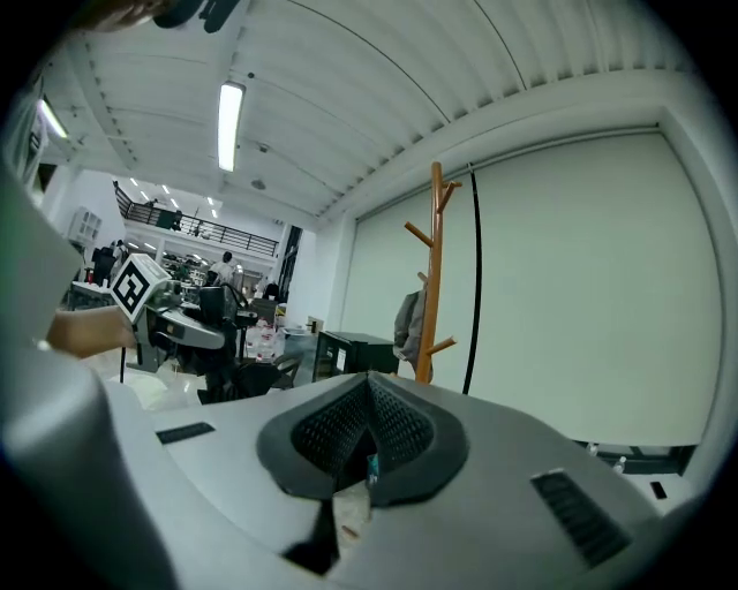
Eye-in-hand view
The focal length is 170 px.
The Euclidean distance from the surface at (306, 370) to the surface at (352, 316) measures 90 centimeters.
From where the picture was taken, the surface at (230, 196) is about 228 centimeters away.
In this image, the depth of the surface at (352, 316) is roughly 221 centimeters.
From the look of it, the surface at (306, 370) is 199 centimeters from the camera.
From the camera's viewpoint, the closer of the surface at (316, 151) and the surface at (434, 153) is the surface at (434, 153).
From the look of it, the surface at (239, 251) is 671 centimeters from the camera.
From the look of it, the surface at (450, 168) is 133 centimeters from the camera.
